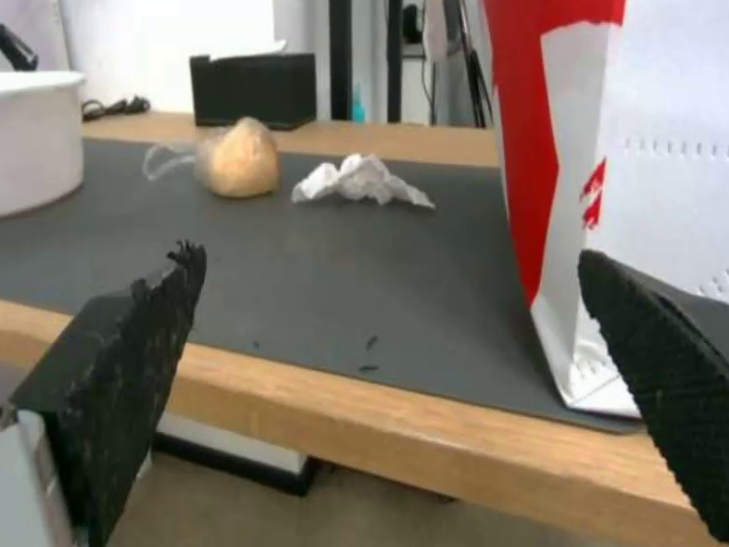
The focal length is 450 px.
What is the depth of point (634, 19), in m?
0.165
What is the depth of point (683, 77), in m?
0.165
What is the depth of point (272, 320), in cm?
29.0
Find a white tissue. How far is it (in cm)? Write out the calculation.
Pixel: (364, 176)
Opposite edges: (363, 197), (365, 156)
Span in the image = sqrt((365 - 363)^2 + (197 - 156)^2) = 41 px
Physical span ≈ 3.9 cm
Depth = focal length * physical span / span in the image = 450 * 3.9 / 41 = 42.8 cm
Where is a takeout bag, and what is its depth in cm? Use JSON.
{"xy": [645, 44], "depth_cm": 16.6}
